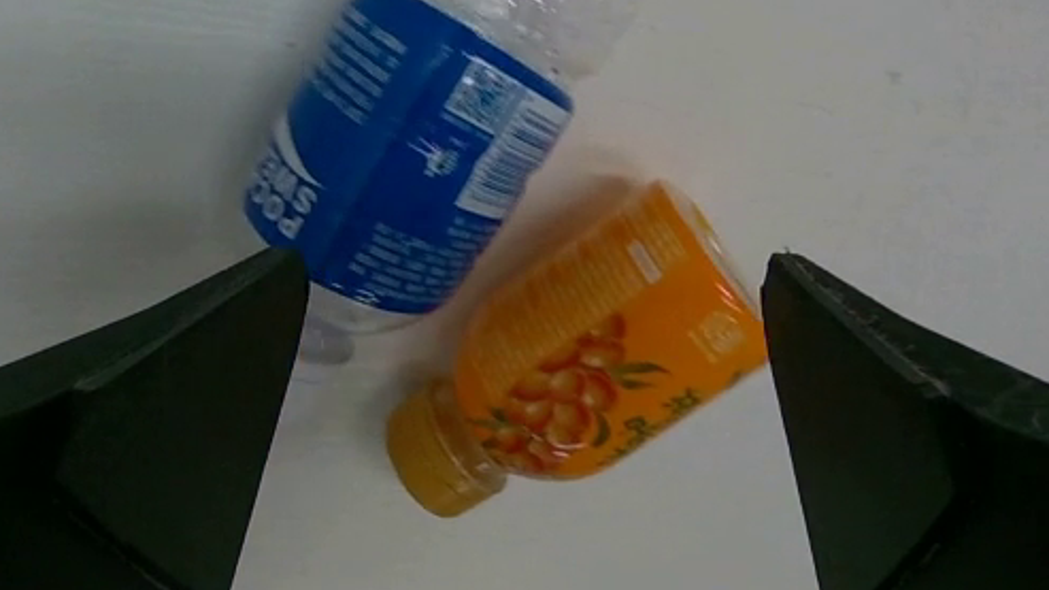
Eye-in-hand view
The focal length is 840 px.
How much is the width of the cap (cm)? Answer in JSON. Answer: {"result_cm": 2.4}
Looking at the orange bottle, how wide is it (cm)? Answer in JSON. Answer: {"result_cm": 5.8}
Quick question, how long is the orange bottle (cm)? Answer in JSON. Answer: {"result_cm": 11.6}
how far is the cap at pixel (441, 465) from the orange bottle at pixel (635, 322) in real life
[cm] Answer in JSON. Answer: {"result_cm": 7.5}
